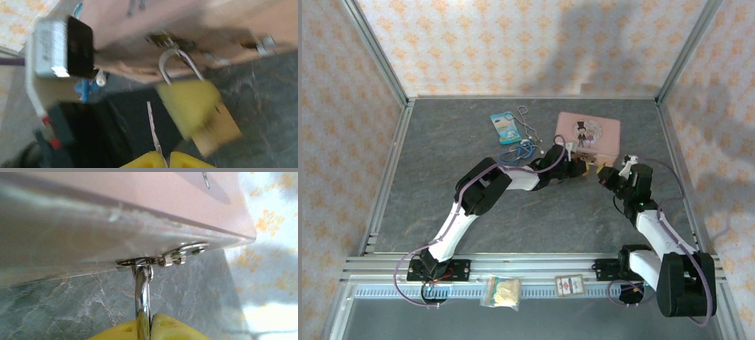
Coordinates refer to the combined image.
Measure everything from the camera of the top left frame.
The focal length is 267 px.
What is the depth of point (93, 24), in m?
0.237
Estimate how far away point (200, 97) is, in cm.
16.4
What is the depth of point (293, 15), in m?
0.142
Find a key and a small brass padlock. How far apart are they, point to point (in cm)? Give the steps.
Key: pixel (155, 136), depth ≈ 15.2 cm
Small brass padlock: pixel (220, 135), depth ≈ 16.8 cm
Offset across the image ≈ 4.0 cm
Depth offset = 16.8 − 15.2 = 1.6 cm
Straight-line distance = √(offset across the image² + depth offset²) = √(4.0² + 1.6²) = 4.3 cm
